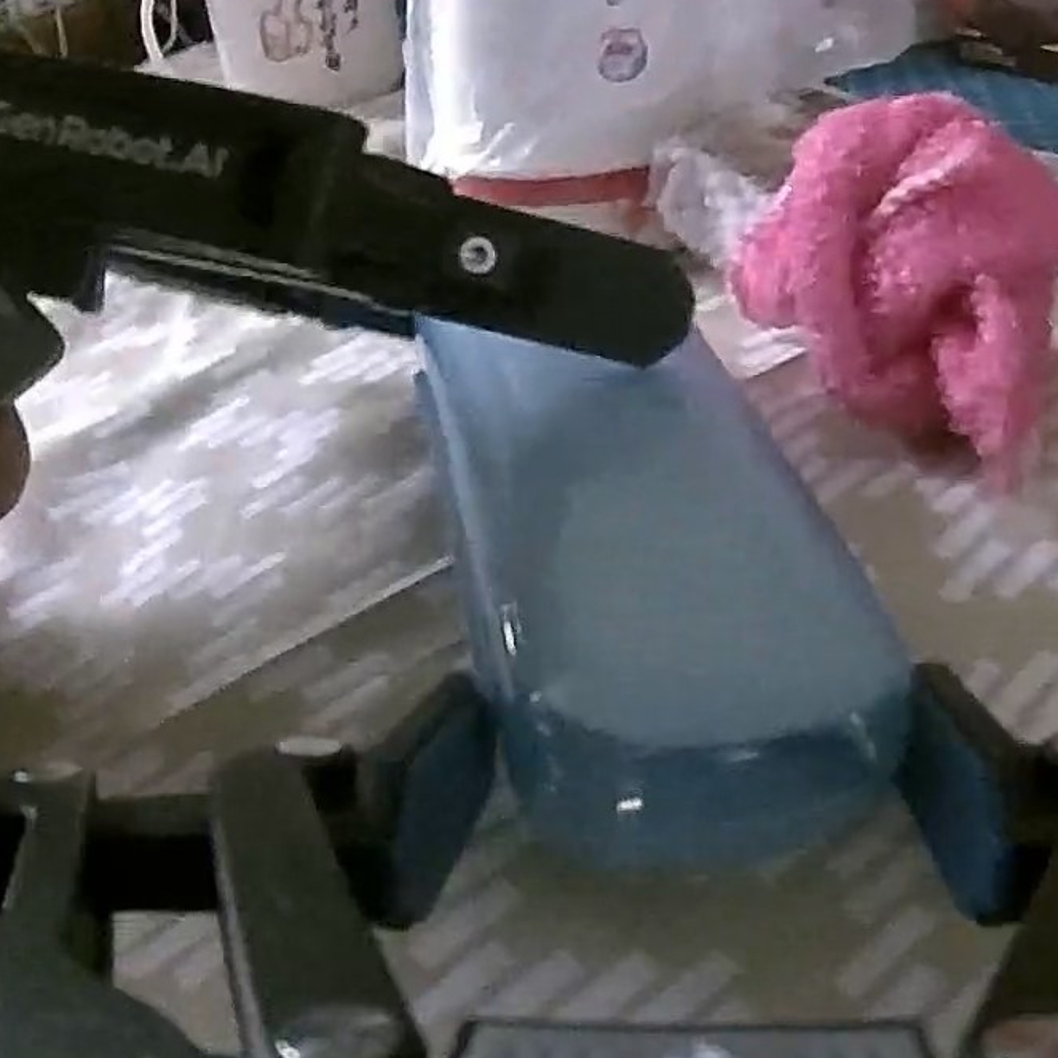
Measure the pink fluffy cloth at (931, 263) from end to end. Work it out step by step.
Physical span ≈ 5.8 cm
Endpoints: (843, 410), (1007, 138)
Apparent span = √((1007 - 843)² + (410 - 138)²) = 318 px
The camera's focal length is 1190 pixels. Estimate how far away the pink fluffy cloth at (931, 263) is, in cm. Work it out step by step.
Distance from the camera = focal length · physical span / apparent span = 1190 · 5.8 / 318 = 21.7 cm
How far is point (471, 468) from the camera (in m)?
0.144
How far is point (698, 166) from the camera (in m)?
0.277
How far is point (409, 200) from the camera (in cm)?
14.9
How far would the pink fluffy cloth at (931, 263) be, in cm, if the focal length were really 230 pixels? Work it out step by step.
Distance from the camera = focal length · physical span / apparent span = 230 · 5.8 / 318 = 4.2 cm
